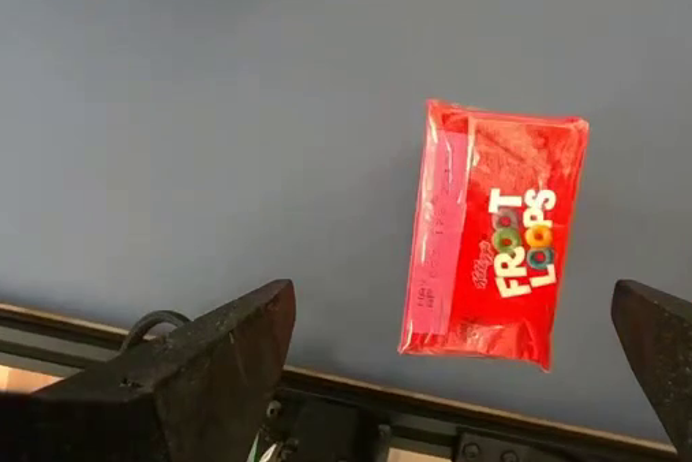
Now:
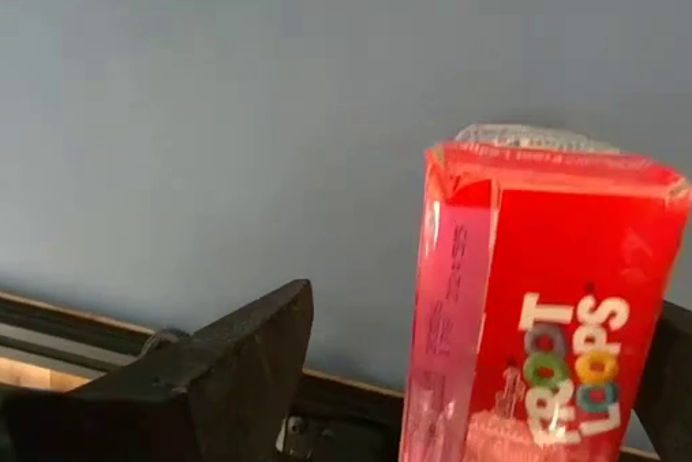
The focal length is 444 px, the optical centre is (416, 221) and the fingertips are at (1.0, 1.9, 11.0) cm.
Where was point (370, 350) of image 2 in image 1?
[344, 341]
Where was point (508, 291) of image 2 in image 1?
[481, 187]
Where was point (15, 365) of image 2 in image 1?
out of view
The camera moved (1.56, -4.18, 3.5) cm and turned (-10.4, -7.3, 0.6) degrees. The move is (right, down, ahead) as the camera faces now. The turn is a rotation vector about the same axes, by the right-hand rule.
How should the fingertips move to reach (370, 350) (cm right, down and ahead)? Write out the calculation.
In image 1: (344, 341)
Lens distortion: small
Without the rotation = (344, 341) rotated by (10.4, 7.3, -0.6) degrees = (403, 257)
Parallax in y = 257 - 350 = -93 px
Pixels from centre = 257 - 221 = 36 px
Depth = (focal length * move down - pixels from centre * move ahead) / parallax = (444 * (-4.18) - 36 * 3.5) / (-93) = (-1855.92 - 126) / (-93) = -1981.92 / (-93) = 21.3 cm
Right of the camera = (x - centre x) * depth / focal length = (370 - 416) * 21.3 / 444 = -2.2 cm
Down from the camera = (y - centre y) * depth / focal length = (350 - 221) * 21.3 / 444 = 6.2 cm
Offset = (right, down, depth) - fingertips = (-2.2, 6.2, 21.3) - (1.0, 1.9, 11.0) = (-3.2, 4.3, 10.3) cm
If I closed now, would that point be between the fingertips? no
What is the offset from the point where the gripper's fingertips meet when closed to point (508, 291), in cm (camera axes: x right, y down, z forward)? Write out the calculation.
In image 1: (481, 187)
Lens distortion: small
Without the rotation = (481, 187) rotated by (10.4, 7.3, -0.6) degrees = (543, 101)
Parallax in y = 101 - 291 = -190 px
Pixels from centre = 101 - 221 = -120 px
Depth = (focal length * move down - pixels from centre * move ahead) / parallax = (444 * (-4.18) - (-120) * 3.5) / (-190) = (-1855.92 - (-420)) / (-190) = -1435.92 / (-190) = 7.6 cm
Right of the camera = (x - centre x) * depth / focal length = (508 - 416) * 7.6 / 444 = 1.6 cm
Down from the camera = (y - centre y) * depth / focal length = (291 - 221) * 7.6 / 444 = 1.2 cm
Offset = (right, down, depth) - fingertips = (1.6, 1.2, 7.6) - (1.0, 1.9, 11.0) = (0.6, -0.7, -3.4) cm
If I closed now, would that point be between the fingertips? no
